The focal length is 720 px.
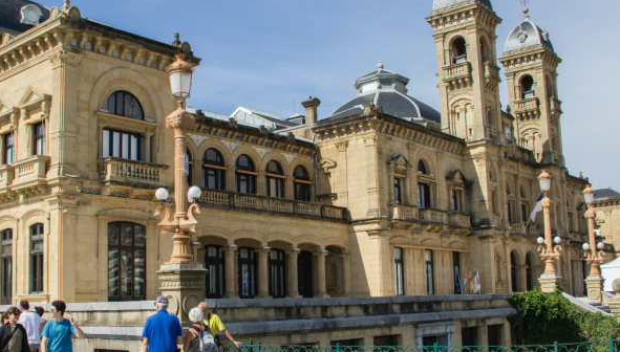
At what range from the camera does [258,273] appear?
33.5 m

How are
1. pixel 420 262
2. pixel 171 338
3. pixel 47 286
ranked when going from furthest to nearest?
1. pixel 420 262
2. pixel 47 286
3. pixel 171 338

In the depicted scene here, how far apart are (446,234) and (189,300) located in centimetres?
2909

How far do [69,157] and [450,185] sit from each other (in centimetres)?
2584

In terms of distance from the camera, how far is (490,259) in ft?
142

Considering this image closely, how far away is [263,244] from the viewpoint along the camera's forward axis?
33.2 m

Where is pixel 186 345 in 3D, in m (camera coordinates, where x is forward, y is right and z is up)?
(11.79, -2.05, -2.80)

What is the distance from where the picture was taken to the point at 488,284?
43226 millimetres

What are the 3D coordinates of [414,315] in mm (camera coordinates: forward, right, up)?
(25970, 3741, -5009)

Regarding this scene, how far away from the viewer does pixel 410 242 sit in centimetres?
3881

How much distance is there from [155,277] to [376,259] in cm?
1459

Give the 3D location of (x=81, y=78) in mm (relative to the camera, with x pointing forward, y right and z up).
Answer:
(24192, -7866, 3375)

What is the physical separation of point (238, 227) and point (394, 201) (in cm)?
1013

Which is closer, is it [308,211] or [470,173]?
[308,211]

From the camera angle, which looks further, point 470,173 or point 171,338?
point 470,173

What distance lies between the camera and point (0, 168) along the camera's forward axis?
25.1 metres

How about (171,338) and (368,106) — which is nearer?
(171,338)

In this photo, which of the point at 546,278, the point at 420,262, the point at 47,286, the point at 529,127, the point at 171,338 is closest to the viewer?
the point at 171,338

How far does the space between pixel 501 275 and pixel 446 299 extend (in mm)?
17803

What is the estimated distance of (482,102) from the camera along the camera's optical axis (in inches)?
1781

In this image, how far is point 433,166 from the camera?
42.6 metres

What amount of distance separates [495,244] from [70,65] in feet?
95.9

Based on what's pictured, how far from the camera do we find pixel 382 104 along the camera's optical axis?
46.7 m
